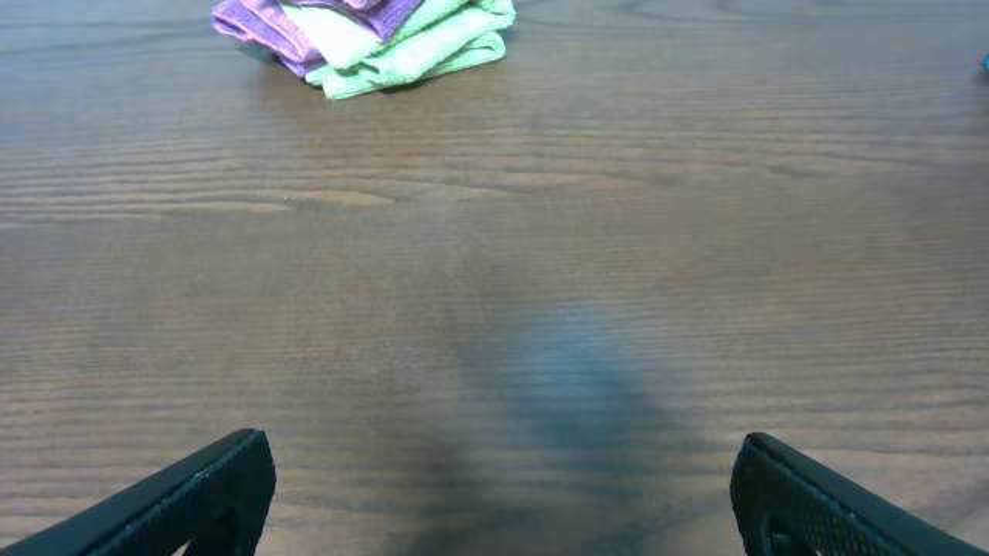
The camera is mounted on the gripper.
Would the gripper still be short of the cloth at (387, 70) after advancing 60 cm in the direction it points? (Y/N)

N.

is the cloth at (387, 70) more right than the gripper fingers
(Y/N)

N.

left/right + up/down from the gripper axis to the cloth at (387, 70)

8.3 cm left and 4.8 cm up.

